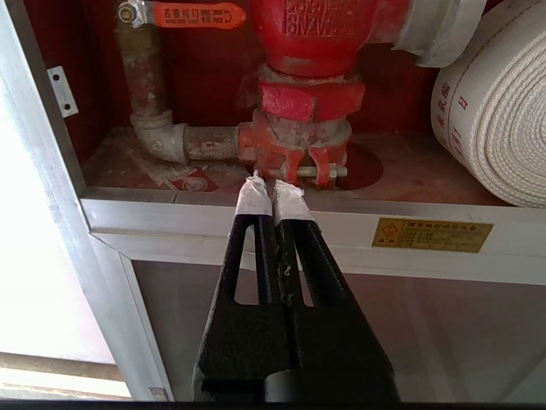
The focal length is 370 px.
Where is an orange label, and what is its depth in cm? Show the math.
Pixel: (431, 234)
Edge pixels: (375, 231), (487, 238)
Span in pixels = sqrt((487 - 375)^2 + (238 - 231)^2) = 112 px
Real span ≈ 9.2 cm
Depth = focal length * real span / span in pixels = 370 * 9.2 / 112 = 30.4 cm
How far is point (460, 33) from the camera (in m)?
0.252
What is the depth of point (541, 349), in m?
0.389
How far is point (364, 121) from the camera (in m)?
0.413
